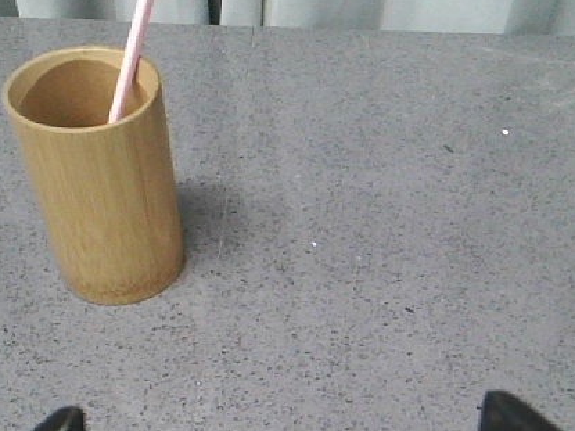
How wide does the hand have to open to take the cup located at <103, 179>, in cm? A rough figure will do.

about 7 cm

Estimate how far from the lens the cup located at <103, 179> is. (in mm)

about 341 mm

